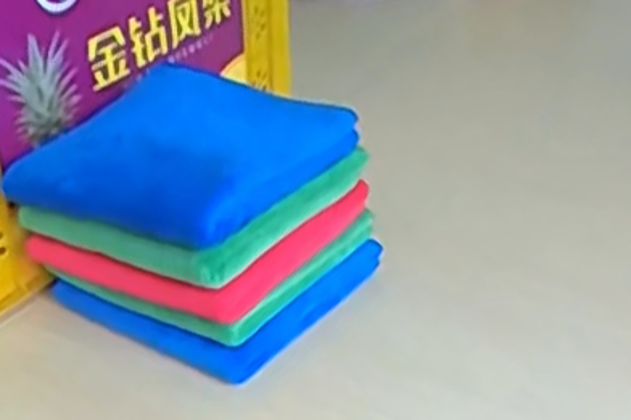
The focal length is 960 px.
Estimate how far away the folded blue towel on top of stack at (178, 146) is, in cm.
62.1
